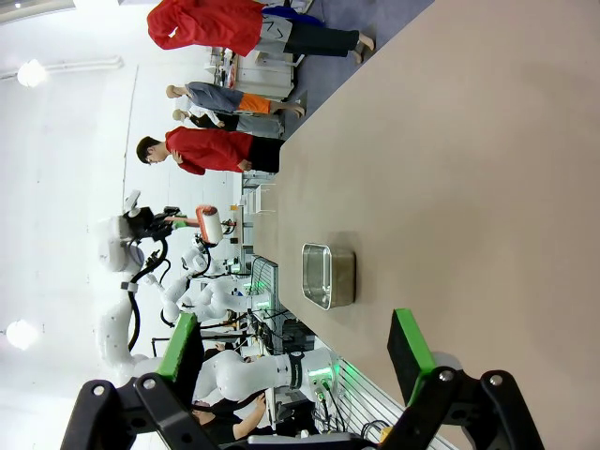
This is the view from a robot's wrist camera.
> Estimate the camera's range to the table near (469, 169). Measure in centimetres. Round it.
Approximately 36 centimetres.
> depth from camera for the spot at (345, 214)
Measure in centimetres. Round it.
Approximately 69 centimetres.
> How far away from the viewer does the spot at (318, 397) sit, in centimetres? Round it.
Approximately 106 centimetres.
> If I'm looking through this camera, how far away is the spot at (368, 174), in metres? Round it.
Approximately 0.60 metres.
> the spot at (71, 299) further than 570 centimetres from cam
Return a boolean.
False
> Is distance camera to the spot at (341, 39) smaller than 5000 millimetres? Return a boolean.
True
